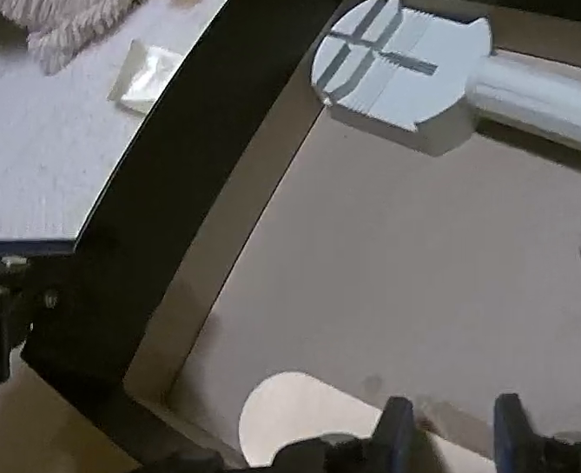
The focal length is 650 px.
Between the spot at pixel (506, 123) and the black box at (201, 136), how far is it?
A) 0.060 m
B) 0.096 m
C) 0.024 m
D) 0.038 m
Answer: B
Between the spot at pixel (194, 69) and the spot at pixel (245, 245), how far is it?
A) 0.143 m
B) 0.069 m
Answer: B
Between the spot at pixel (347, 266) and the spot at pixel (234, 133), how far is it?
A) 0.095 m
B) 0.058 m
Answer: B
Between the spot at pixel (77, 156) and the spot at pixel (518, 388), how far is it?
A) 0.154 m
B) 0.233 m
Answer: B
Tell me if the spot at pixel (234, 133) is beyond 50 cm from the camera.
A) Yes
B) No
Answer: B
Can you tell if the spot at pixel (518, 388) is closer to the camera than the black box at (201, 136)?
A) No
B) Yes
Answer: B
